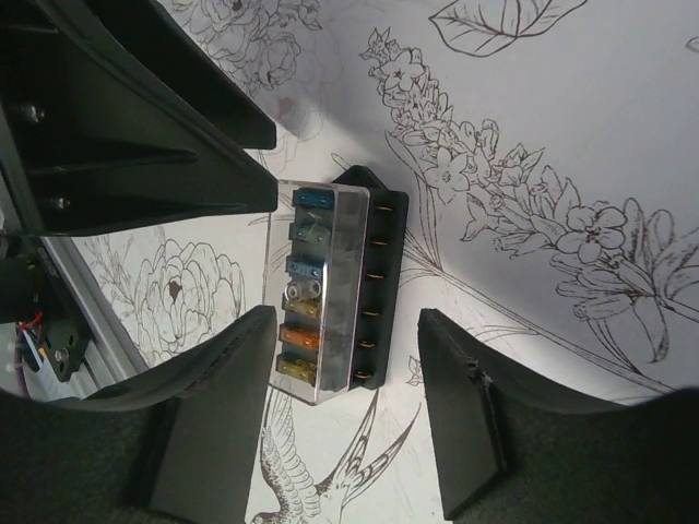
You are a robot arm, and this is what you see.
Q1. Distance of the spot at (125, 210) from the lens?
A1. Approx. 152 mm.

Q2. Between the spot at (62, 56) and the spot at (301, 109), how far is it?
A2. Approx. 124 mm.

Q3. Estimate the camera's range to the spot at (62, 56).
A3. Approx. 122 mm.

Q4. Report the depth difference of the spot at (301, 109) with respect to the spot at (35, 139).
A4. Approx. 101 mm.

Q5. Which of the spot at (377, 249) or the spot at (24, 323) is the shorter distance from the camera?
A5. The spot at (377, 249).

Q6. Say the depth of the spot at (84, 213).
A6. Approx. 147 mm.

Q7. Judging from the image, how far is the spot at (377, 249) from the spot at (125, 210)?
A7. Approx. 101 mm.

